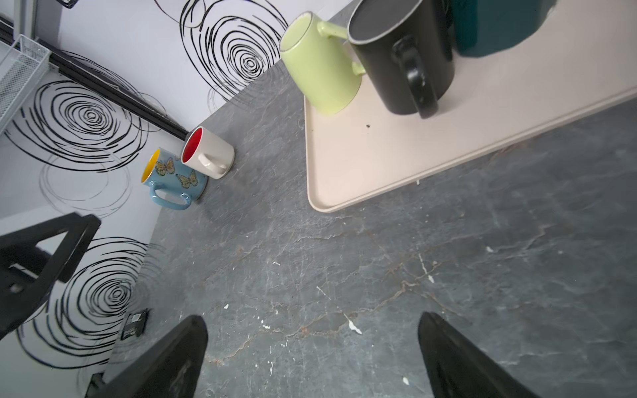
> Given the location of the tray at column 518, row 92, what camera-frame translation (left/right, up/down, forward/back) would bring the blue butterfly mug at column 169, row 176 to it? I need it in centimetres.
49.8 centimetres right, 4.1 centimetres up, 30.0 centimetres back
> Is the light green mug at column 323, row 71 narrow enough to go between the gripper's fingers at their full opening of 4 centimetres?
no
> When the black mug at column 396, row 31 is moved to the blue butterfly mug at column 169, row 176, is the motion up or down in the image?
down
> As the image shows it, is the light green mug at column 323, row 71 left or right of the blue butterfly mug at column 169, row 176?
right
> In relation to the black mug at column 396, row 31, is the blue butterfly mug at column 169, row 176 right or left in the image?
left
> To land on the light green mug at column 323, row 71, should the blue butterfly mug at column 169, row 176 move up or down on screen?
up
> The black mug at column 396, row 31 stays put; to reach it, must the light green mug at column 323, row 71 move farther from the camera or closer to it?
closer
